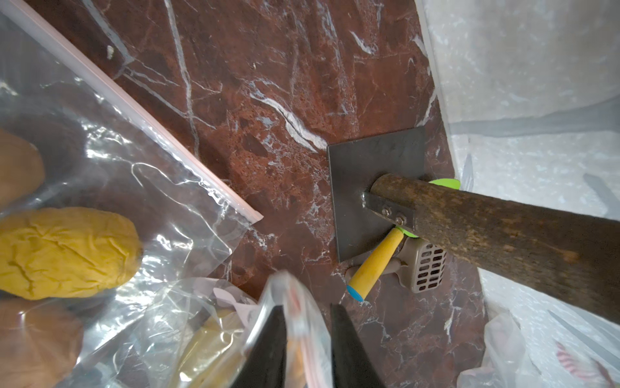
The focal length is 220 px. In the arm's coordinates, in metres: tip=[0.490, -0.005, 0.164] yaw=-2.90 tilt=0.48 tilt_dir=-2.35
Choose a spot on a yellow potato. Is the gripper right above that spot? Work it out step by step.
Yellow potato: pixel (69, 251)
Spot straight below the gripper: (252, 214)
Error right in the picture ≈ -0.121 m
Error up in the picture ≈ 0.006 m (measured in the arm's xy plane; from this camera angle, the point appears below the landing spot)
Picture right, in the arm's axes = (cos(yaw), sin(yaw)) = (cos(-2.90), sin(-2.90)) = (-0.971, -0.239)
Picture up, in the arm's axes = (-sin(yaw), cos(yaw)) = (0.239, -0.971)
Move = error right * picture right + error up * picture up = -0.121 * (-0.971, -0.239) + 0.006 * (0.239, -0.971) = (0.119, 0.023) m
Goal = tip + move = (0.490, -0.005) + (0.119, 0.023) = (0.609, 0.018) m
Length of the move = sqrt(0.119^2 + 0.023^2) = 0.121 m
Lined up (within 0.02 m)? 0.121 >= 0.02, so no
